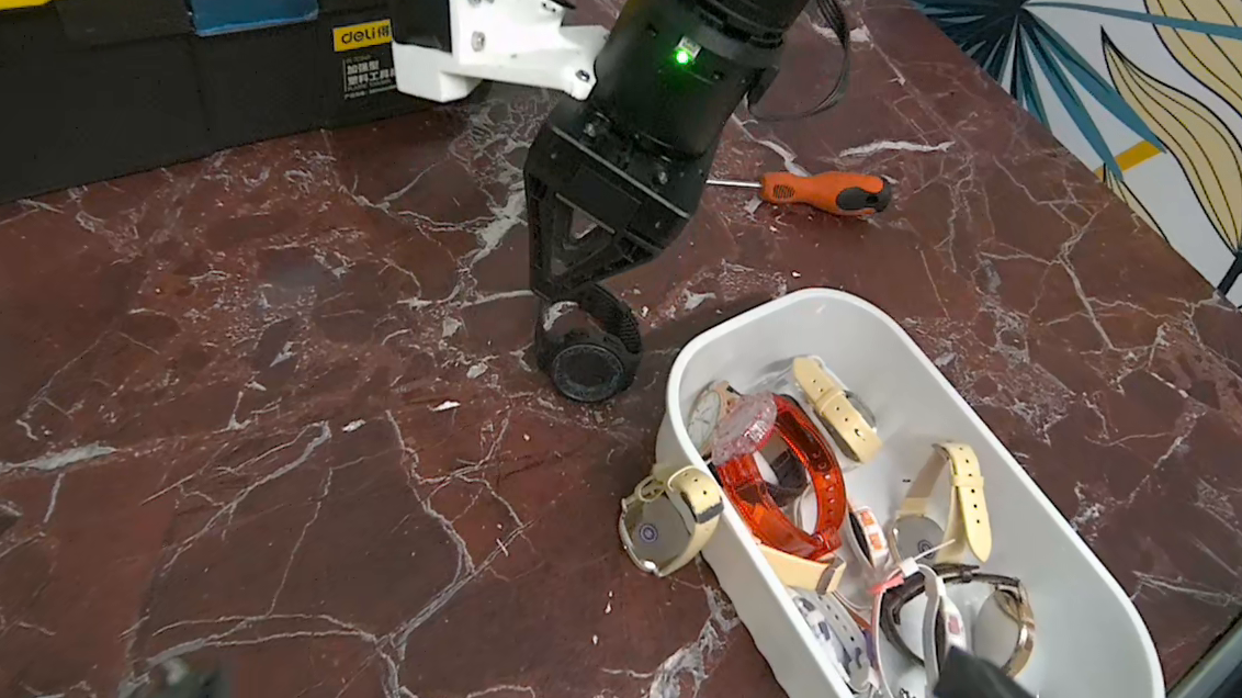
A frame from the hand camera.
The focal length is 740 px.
Question: To slide the cream-strapped watch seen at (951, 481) to the horizontal centre of the photo, which way should it move, right or left?
Answer: Left

Question: Moving the cream-strapped watch which way, right or left, would make it less off-centre in the picture?
Answer: Left

